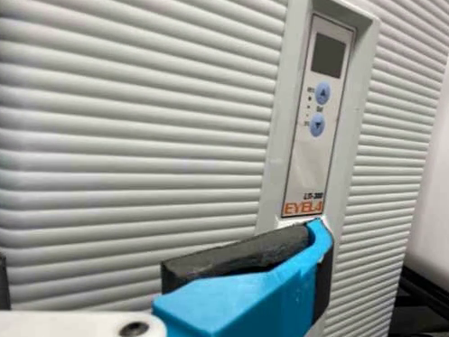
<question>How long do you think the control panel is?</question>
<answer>Around 11.5 cm, longest side.</answer>
